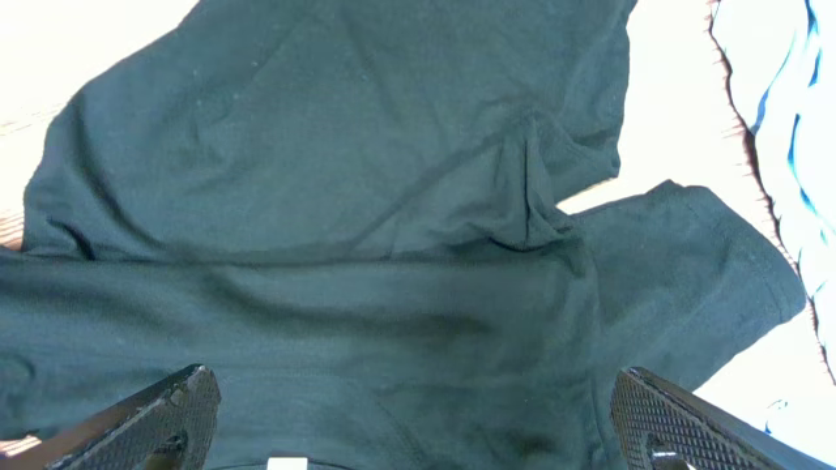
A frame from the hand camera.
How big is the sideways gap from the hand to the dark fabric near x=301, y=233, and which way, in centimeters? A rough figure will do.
left 9
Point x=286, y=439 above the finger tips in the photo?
no
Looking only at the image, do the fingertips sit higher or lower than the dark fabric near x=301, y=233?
lower
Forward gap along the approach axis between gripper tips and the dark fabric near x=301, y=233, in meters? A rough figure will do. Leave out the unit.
0.22
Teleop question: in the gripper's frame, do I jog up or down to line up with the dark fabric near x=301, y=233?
down
